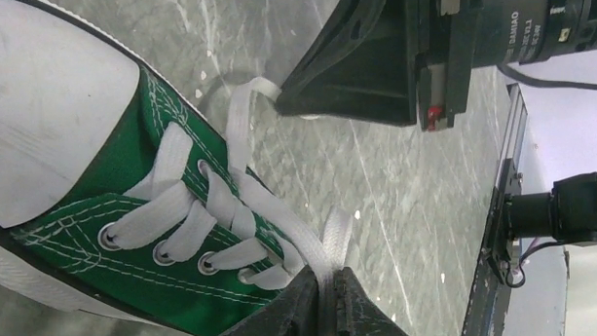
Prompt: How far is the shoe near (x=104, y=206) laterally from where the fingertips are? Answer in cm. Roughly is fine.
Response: Left: 7 cm.

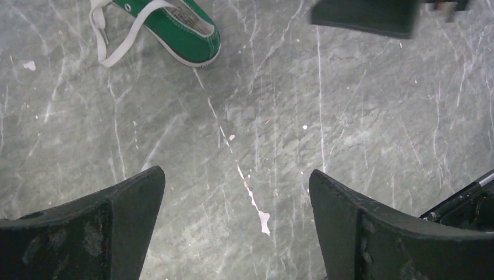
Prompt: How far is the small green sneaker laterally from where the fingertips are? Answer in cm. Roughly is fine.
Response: Left: 8 cm.

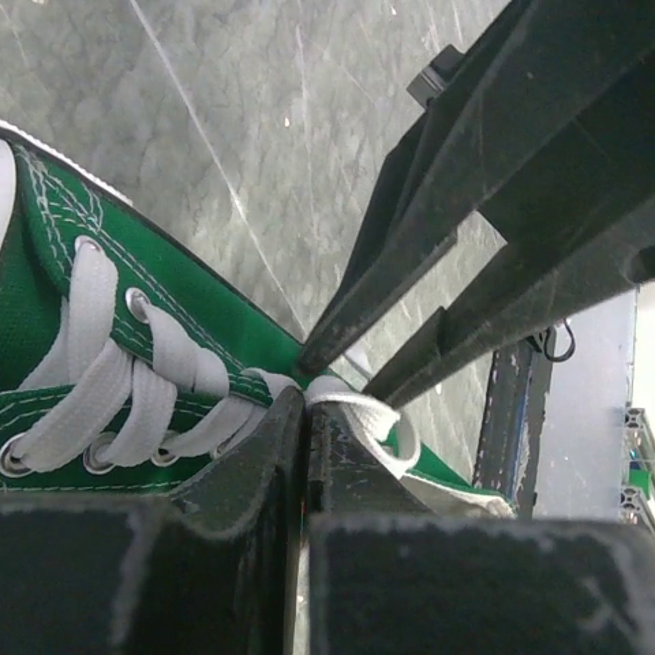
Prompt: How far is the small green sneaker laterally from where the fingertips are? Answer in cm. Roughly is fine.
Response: Left: 6 cm.

